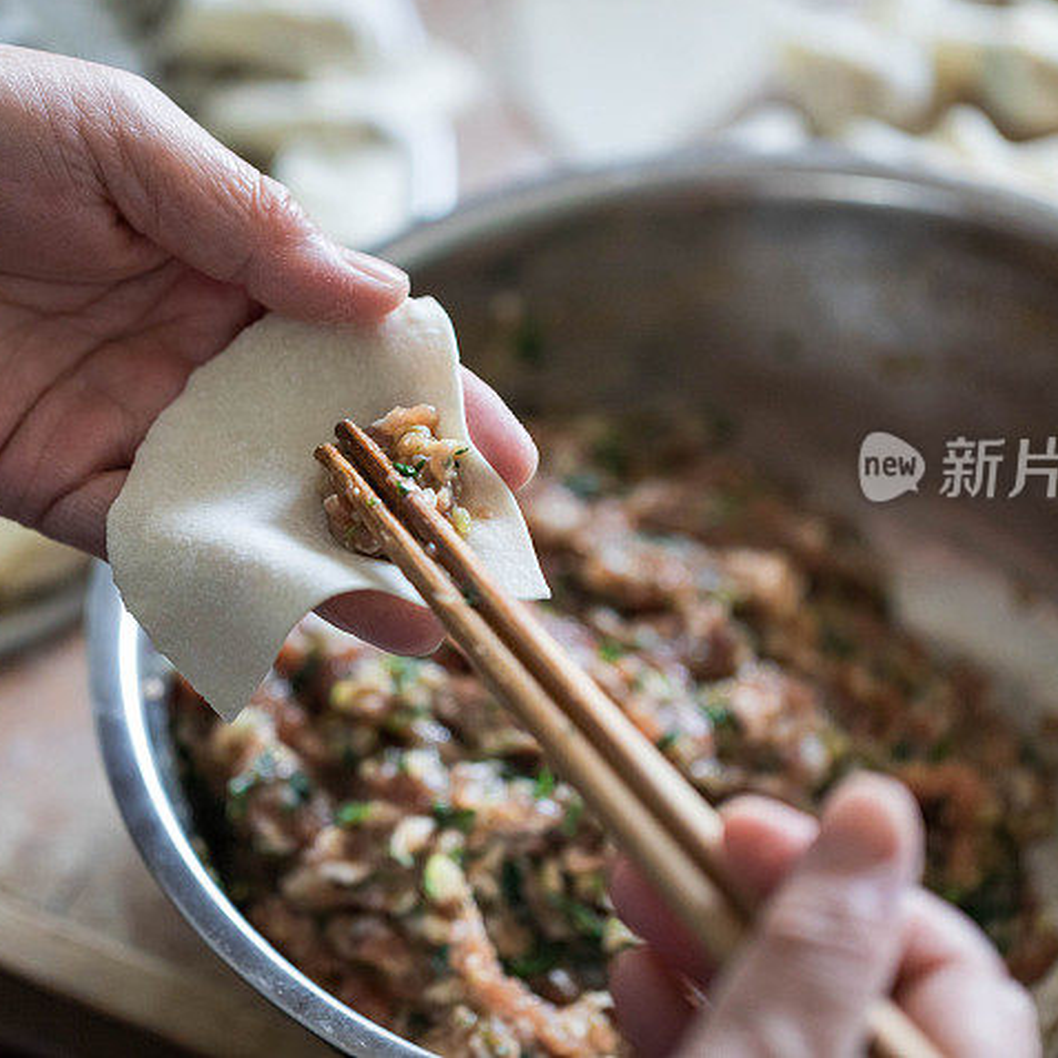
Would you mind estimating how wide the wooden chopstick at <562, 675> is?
Width-wise, the wooden chopstick at <562, 675> comes in at 0.007 m.
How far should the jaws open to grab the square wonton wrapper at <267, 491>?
For the square wonton wrapper at <267, 491>, the width is 0.093 m.
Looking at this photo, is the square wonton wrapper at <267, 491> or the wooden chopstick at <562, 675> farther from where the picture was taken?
Comparing how far the square wonton wrapper at <267, 491> and the wooden chopstick at <562, 675> are from the camera, the farther is the square wonton wrapper.
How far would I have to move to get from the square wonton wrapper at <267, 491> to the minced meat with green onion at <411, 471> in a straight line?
The vector from the square wonton wrapper at <267, 491> to the minced meat with green onion at <411, 471> has a length of 0.037 m.
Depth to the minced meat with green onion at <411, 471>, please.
Relative to the camera, the minced meat with green onion at <411, 471> sits at a depth of 0.541 m.
